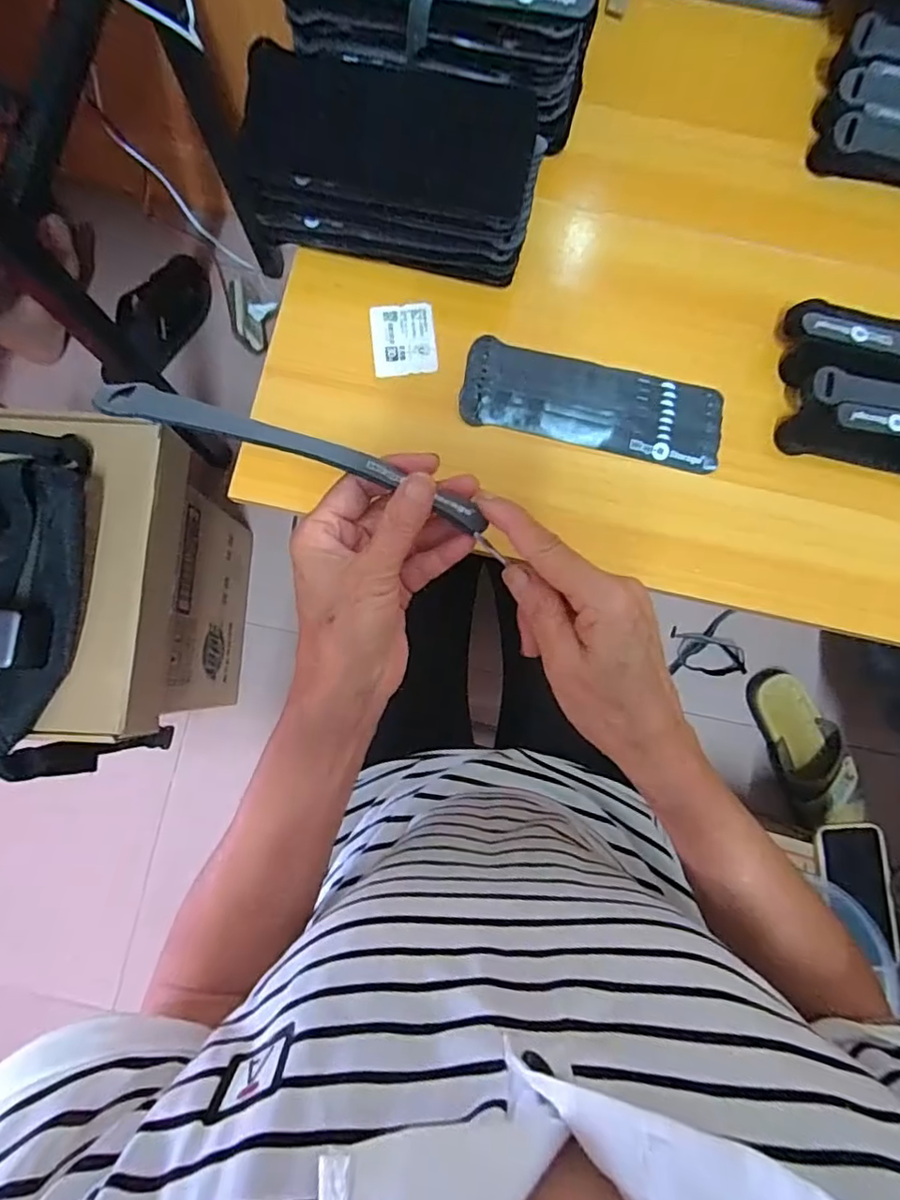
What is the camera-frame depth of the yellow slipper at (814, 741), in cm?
88.5
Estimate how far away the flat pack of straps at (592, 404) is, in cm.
44.7
